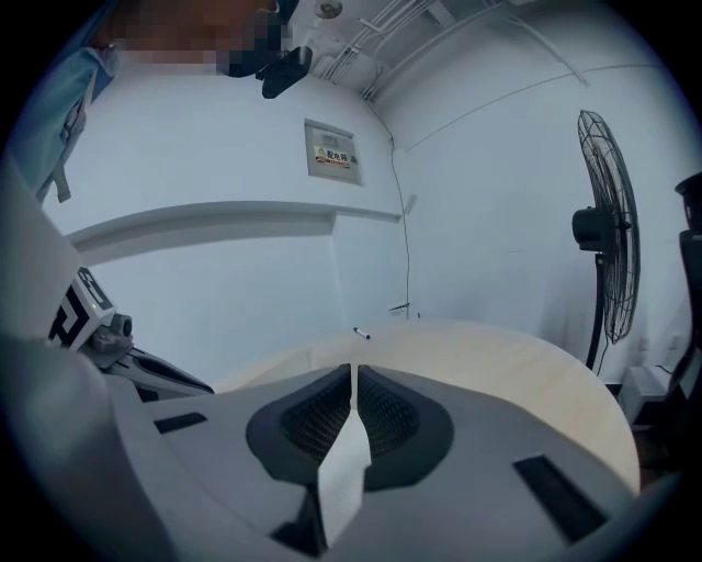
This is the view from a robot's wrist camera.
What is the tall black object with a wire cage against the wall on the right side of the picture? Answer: It is a standing electric fan.
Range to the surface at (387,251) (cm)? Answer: 140.8cm.
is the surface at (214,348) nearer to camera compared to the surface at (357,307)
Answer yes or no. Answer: Yes.
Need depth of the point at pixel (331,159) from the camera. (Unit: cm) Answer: 113.4cm.
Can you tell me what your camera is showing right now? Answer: My gripper is holding a whitish piece of something in front of a pale, round-edged table in a white-walled room, with a black fan on the right, a marker on the table and part of a person at the upper left.
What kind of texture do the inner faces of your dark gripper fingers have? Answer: They have a grid-like, textured pattern.
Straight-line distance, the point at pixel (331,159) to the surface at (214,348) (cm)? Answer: 151.5cm.
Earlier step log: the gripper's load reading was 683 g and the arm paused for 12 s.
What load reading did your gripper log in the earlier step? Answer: 683 g
